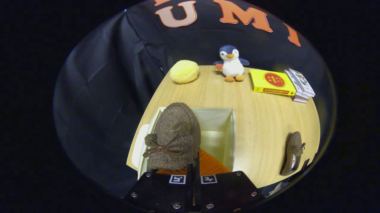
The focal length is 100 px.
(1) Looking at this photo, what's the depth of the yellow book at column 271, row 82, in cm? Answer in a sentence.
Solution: Along the camera's viewing axis, the yellow book at column 271, row 82 is 36.3 cm out.
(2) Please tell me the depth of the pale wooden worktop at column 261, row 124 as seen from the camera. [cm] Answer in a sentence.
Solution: From the lens, the pale wooden worktop at column 261, row 124 is about 32.3 cm away.
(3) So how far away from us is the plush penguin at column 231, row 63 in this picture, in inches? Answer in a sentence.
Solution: The plush penguin at column 231, row 63 appears at a camera distance of 16.3 in.
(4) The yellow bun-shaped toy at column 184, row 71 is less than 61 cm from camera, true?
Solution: yes
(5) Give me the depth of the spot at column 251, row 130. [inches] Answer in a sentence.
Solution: The estimated depth of the spot at column 251, row 130 from the camera is 12.6 in.
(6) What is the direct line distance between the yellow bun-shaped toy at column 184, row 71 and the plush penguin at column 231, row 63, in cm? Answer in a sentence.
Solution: The vector from the yellow bun-shaped toy at column 184, row 71 to the plush penguin at column 231, row 63 has a length of 25.2 cm.
